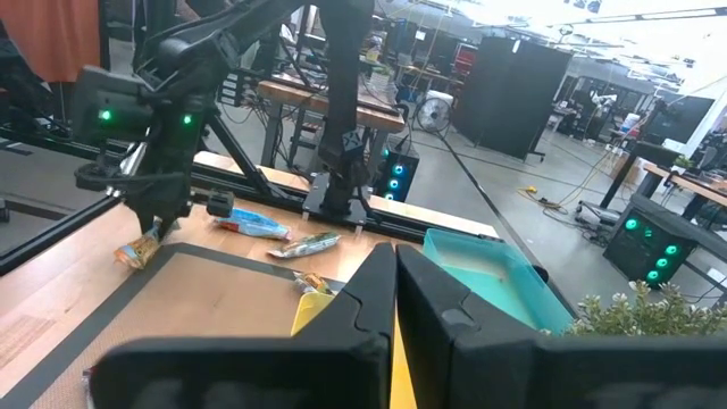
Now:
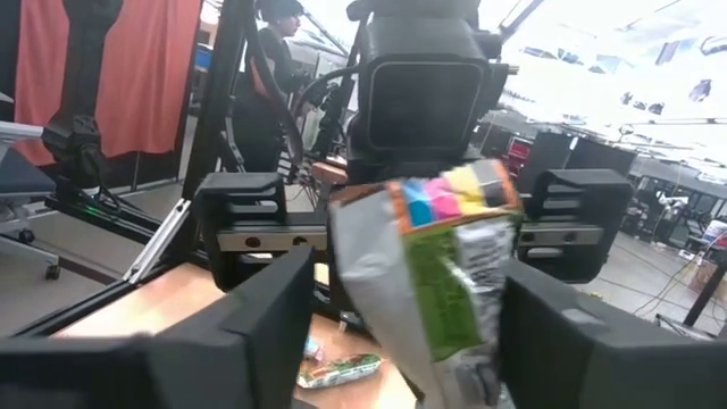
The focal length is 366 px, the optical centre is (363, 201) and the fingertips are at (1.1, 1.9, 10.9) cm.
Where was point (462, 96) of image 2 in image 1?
[368, 24]
